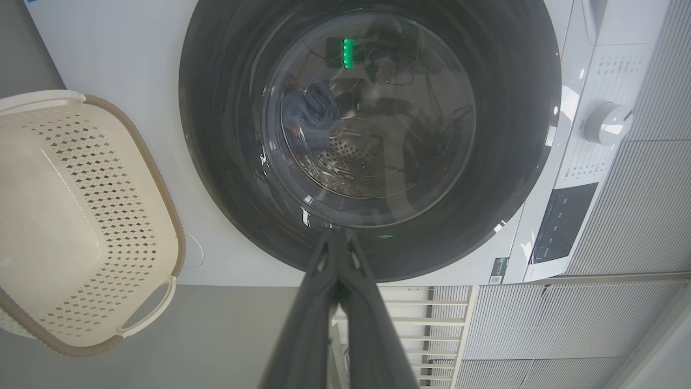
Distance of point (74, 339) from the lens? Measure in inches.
11.9
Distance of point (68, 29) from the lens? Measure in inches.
12.8
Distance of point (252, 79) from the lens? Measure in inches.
13.0
